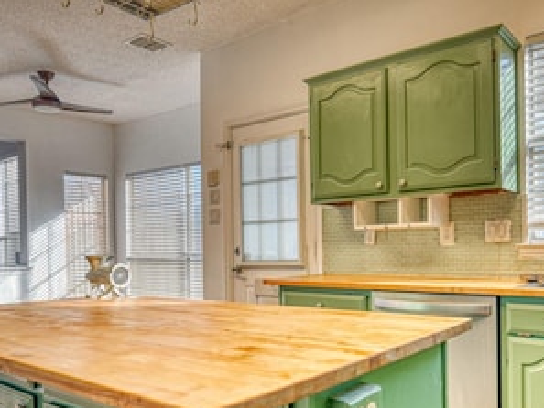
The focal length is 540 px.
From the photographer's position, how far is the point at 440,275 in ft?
10.3

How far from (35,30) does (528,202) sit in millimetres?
3628

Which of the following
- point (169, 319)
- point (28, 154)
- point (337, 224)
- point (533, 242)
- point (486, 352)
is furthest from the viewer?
point (28, 154)

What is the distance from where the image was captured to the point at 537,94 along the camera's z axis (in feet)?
9.78

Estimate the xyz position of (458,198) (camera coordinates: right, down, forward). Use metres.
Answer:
(1.07, -0.02, 3.11)

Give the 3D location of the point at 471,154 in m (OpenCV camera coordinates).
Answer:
(1.01, -0.24, 2.76)

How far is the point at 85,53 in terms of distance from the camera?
4717 millimetres

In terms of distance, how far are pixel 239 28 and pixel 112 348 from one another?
11.6 feet

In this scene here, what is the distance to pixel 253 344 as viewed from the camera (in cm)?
116

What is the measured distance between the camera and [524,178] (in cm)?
294

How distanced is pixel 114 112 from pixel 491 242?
492 centimetres

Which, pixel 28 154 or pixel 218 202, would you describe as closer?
pixel 218 202

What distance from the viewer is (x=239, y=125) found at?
14.5 ft

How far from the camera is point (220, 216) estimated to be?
4.52m

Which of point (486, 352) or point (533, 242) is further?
point (533, 242)

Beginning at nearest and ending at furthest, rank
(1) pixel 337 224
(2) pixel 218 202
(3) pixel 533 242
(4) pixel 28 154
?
(3) pixel 533 242 → (1) pixel 337 224 → (2) pixel 218 202 → (4) pixel 28 154

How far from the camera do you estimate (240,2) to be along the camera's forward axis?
12.7ft

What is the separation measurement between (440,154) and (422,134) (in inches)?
6.1

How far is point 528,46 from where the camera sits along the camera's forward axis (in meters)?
3.00

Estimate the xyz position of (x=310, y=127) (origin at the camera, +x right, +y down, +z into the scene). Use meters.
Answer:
(0.24, -0.47, 3.49)

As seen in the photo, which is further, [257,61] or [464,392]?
[257,61]

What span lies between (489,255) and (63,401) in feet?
7.96

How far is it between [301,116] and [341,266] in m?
1.14
